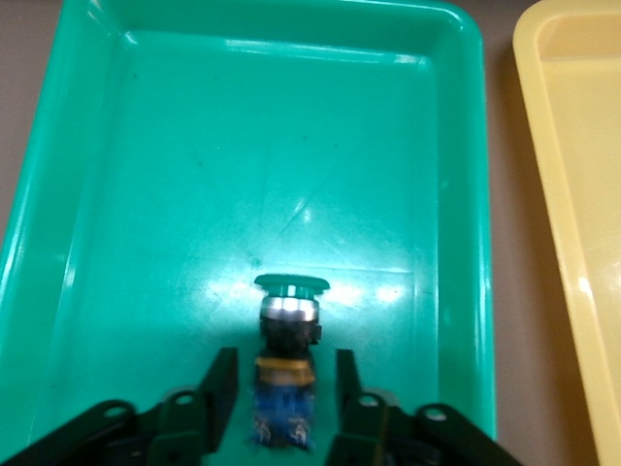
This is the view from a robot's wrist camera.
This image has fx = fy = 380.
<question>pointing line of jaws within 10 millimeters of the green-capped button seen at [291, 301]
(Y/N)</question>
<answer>N.</answer>
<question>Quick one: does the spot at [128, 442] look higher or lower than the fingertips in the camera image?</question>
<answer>In the camera image, the spot at [128, 442] appears lower than the fingertips.</answer>
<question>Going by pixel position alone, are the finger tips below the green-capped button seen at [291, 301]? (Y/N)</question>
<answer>Y.</answer>
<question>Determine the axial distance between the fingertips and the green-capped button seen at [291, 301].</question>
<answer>The axial distance from the jaws to the green-capped button seen at [291, 301] is 13 millimeters.</answer>
